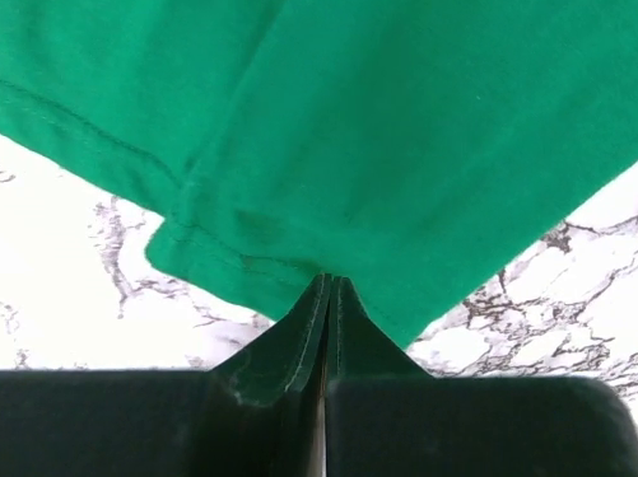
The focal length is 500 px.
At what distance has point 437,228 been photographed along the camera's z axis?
0.163 meters

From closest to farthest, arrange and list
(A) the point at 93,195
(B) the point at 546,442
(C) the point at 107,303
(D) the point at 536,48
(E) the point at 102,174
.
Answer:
1. (B) the point at 546,442
2. (D) the point at 536,48
3. (E) the point at 102,174
4. (A) the point at 93,195
5. (C) the point at 107,303

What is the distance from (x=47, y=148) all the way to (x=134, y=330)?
0.106 m

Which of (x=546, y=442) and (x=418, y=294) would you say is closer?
(x=546, y=442)

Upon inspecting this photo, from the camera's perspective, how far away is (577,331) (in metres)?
0.179

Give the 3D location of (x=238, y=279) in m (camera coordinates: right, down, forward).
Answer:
(-0.028, 0.014, 0.176)

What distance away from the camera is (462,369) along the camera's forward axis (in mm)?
206

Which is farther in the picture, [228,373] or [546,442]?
[228,373]

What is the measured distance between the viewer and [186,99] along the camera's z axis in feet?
0.501

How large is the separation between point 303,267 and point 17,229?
13.1cm

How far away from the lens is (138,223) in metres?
0.200

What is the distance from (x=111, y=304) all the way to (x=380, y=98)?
16.6 centimetres

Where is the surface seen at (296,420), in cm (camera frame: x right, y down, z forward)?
(-0.2, 1.6, 4.4)

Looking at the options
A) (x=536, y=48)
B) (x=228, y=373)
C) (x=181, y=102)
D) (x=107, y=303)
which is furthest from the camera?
(x=107, y=303)

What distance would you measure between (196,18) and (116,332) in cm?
16.8

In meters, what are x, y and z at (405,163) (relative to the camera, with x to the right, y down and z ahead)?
(0.027, -0.023, 0.151)

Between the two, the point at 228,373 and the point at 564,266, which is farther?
the point at 564,266

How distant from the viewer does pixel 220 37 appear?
0.140m

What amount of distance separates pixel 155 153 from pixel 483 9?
10.9cm

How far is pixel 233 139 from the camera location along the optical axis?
0.150 metres

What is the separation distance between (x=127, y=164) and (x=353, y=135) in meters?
0.078

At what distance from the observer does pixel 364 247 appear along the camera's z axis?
0.174 m

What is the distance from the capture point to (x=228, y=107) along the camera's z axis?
147mm
